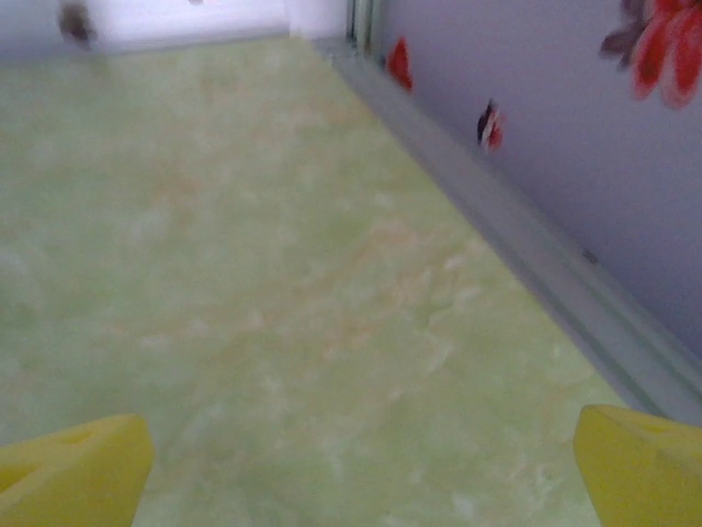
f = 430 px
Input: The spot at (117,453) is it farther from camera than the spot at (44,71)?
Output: No.
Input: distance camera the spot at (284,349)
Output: 22.2cm.
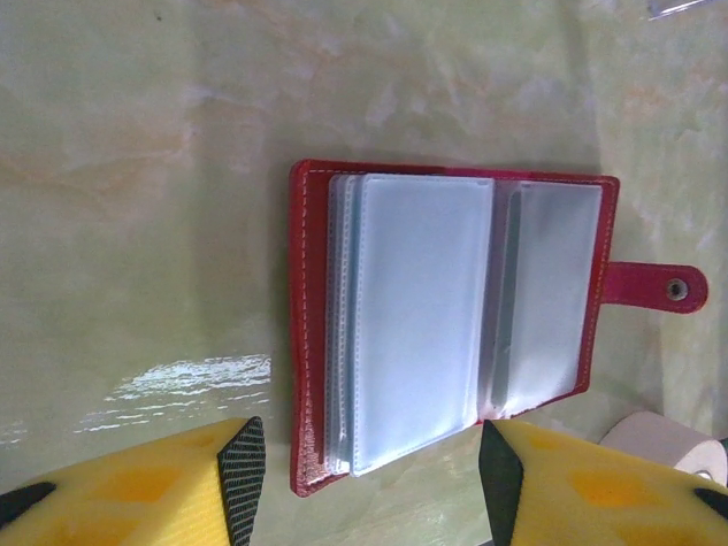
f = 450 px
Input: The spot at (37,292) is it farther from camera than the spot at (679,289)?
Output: No.
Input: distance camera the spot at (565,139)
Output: 19.0cm.
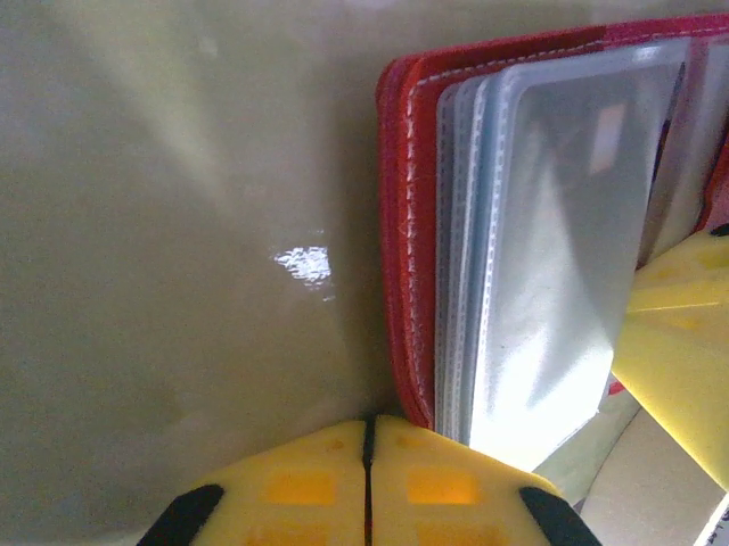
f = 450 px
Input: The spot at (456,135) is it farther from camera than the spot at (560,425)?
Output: No.
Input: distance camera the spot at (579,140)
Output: 7.2cm.
